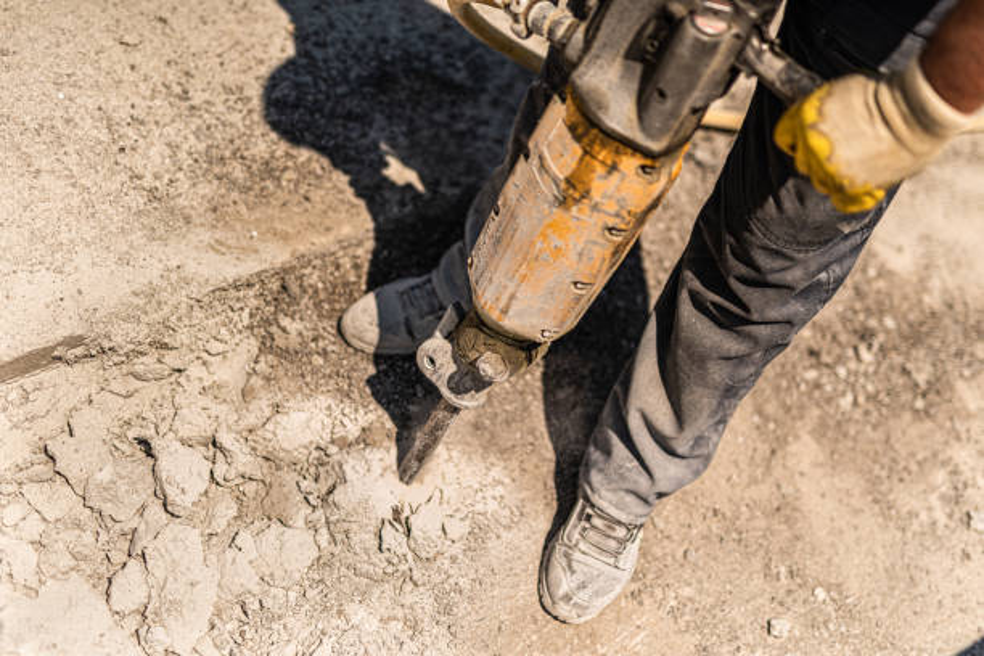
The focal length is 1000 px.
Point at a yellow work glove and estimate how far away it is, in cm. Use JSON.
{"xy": [867, 134], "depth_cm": 101.0}
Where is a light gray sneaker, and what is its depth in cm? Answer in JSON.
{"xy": [587, 563], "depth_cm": 154.6}
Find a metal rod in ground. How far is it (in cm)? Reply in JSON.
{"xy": [426, 439], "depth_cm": 145.9}
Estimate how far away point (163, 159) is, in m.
1.678
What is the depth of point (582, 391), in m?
1.766
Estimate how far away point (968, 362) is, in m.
1.978
